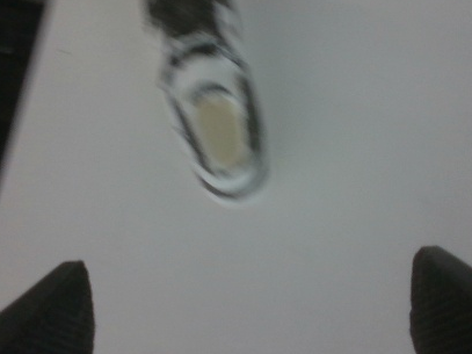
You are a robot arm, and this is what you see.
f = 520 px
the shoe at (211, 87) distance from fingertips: 18.6 cm
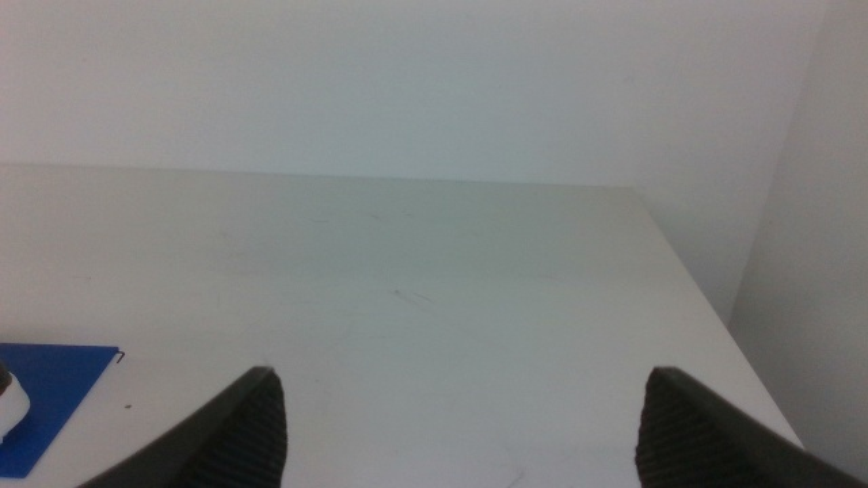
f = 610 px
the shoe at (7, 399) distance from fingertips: 30.2 cm
